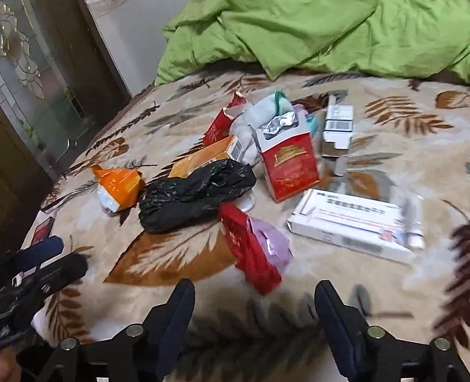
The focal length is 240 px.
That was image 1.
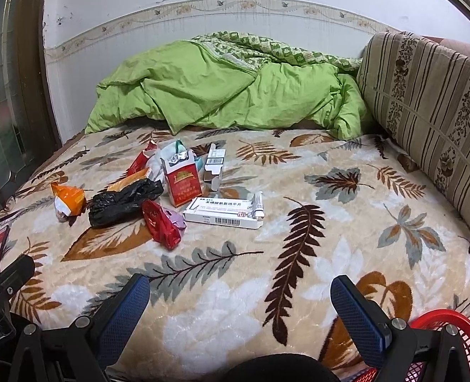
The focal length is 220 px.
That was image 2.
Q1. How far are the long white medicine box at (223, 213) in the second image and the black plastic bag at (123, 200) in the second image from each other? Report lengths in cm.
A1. Looks like 16.0 cm.

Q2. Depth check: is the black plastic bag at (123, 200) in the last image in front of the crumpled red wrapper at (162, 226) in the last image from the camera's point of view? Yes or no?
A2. No

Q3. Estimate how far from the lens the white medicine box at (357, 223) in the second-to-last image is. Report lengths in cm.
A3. I'd say 18.9 cm.

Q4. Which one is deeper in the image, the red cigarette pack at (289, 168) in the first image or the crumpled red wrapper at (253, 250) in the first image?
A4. It's the red cigarette pack.

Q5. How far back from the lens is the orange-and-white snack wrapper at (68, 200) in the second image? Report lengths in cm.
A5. Depth: 31.3 cm.

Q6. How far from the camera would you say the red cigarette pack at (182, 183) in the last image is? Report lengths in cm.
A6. 35.8 cm or so.

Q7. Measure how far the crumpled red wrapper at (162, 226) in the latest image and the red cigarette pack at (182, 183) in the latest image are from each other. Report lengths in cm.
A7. It comes to 11.2 cm.

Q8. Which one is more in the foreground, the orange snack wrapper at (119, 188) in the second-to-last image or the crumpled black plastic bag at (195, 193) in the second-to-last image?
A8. The crumpled black plastic bag, it seems.

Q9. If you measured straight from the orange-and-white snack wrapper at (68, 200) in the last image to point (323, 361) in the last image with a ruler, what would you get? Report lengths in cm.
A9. 45.4 cm

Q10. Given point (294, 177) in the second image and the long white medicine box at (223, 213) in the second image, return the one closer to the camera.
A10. The long white medicine box at (223, 213) in the second image is nearer the lens.

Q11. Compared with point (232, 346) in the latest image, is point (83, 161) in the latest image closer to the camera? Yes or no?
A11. No

